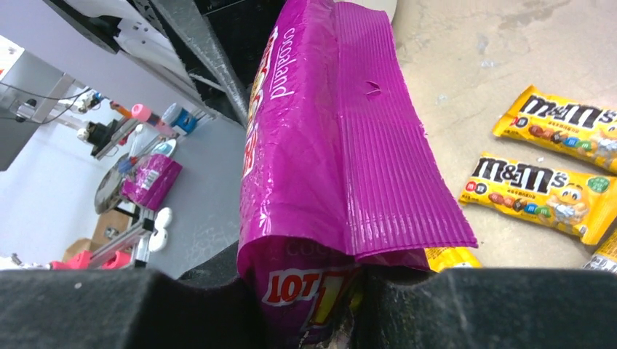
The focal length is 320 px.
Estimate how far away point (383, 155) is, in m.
0.08
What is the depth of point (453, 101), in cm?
41.4
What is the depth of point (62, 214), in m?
2.54
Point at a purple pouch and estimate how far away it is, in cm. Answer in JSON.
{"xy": [146, 187], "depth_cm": 76.1}
